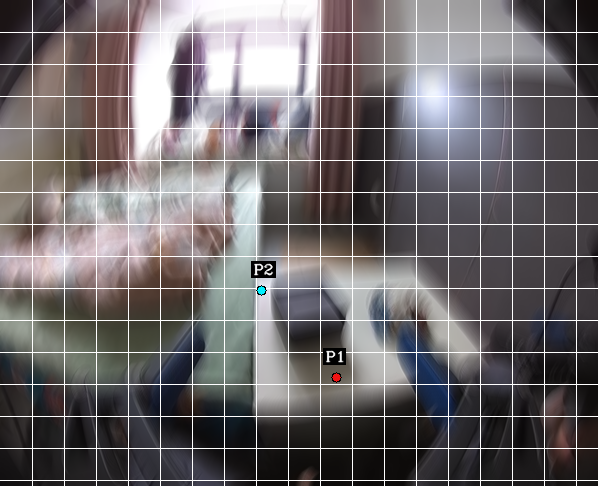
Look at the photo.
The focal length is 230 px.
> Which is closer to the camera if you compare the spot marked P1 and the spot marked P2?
the spot marked P1
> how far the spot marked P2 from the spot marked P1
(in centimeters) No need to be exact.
26 centimetres
